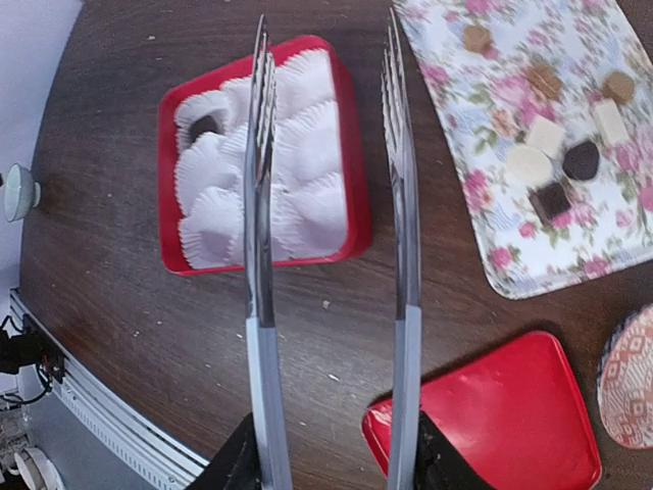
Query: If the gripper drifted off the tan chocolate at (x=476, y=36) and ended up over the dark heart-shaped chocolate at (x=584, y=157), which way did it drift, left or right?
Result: right
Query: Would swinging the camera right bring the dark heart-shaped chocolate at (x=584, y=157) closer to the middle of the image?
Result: yes
